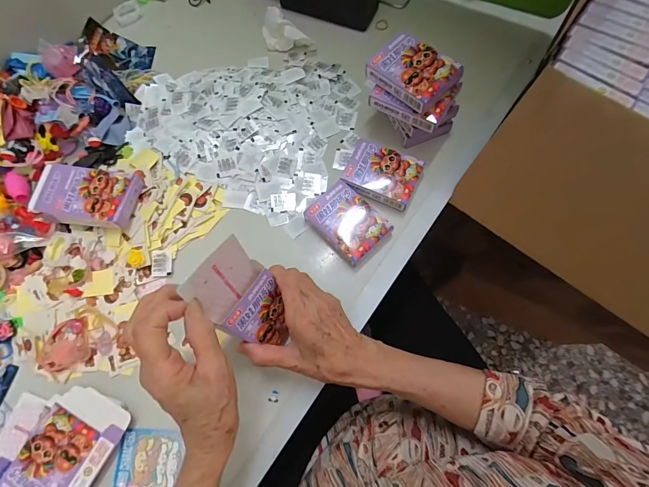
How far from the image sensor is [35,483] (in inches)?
13.07

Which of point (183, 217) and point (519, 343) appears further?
point (519, 343)

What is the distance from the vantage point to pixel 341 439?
39.6cm

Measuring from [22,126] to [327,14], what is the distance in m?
0.467

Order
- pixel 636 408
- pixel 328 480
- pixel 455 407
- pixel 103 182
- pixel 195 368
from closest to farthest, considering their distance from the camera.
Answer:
1. pixel 195 368
2. pixel 455 407
3. pixel 328 480
4. pixel 103 182
5. pixel 636 408

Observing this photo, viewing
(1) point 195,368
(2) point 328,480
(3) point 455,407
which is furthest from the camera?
(2) point 328,480

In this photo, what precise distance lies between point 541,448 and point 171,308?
0.347 m

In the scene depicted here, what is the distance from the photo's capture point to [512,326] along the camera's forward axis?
1.014 metres

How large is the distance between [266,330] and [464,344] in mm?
358

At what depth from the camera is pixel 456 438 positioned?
0.354 m

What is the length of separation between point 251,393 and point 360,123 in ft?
1.226

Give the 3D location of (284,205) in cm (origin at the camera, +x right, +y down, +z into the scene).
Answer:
(-5.2, -5.0, 42.9)

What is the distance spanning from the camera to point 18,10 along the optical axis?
1.868 feet

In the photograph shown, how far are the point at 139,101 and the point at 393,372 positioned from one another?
0.492 meters

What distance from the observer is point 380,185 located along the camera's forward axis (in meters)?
0.409

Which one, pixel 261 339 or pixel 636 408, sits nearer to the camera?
pixel 261 339

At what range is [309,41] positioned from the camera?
1.655 ft

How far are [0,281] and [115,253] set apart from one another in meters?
0.148

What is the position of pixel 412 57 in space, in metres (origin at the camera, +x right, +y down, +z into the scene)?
(0.102, -0.215, 0.382)

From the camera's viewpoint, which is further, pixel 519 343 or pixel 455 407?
pixel 519 343

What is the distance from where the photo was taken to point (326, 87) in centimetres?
48.4

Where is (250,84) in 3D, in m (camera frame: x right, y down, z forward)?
(-0.101, -0.217, 0.451)

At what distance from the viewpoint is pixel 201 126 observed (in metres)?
0.440
